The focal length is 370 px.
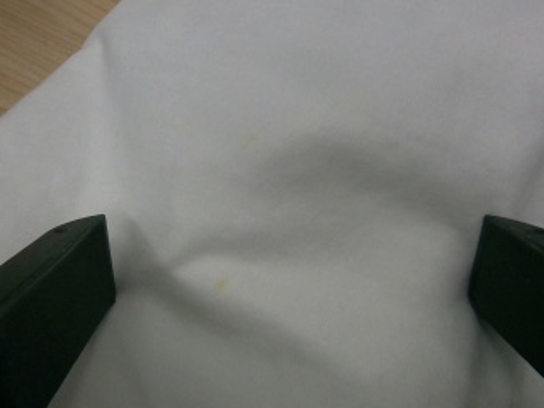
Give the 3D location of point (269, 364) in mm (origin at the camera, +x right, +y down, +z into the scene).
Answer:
(-1, 32, 74)

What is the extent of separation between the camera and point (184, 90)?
96 millimetres

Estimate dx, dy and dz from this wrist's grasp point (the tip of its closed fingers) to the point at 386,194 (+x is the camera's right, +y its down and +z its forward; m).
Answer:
(0.022, -0.009, -0.027)

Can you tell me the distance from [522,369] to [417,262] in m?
0.03

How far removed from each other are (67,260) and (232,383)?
40 millimetres

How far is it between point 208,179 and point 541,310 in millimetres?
69

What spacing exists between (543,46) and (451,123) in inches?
1.61

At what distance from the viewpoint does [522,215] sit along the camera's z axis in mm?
88

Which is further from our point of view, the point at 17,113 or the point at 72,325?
the point at 17,113

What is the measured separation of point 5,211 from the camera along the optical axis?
3.41 inches

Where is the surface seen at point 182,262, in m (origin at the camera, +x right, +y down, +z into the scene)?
(-0.019, 0.013, 0.080)

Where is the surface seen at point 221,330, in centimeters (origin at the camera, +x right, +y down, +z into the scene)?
(-1.0, 2.6, 7.6)

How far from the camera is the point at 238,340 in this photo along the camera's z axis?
0.08m

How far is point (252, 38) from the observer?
0.10m

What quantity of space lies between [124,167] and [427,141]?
0.07 m

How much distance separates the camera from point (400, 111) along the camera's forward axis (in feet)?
0.30

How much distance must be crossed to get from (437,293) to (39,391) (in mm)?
80

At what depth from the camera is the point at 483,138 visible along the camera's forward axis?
9.0 cm

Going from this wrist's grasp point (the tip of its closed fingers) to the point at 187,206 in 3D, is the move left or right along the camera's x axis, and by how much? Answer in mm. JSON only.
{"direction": "left", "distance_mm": 23}

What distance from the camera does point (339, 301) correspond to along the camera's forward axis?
7.9cm

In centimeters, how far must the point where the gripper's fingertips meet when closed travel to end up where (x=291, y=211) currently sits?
3.0

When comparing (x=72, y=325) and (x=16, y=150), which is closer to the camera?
(x=72, y=325)

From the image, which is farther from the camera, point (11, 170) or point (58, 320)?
point (11, 170)

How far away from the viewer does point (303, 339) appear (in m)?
0.07

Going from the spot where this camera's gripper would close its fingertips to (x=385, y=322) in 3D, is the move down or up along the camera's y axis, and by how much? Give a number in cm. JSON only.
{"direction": "down", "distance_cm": 1.8}
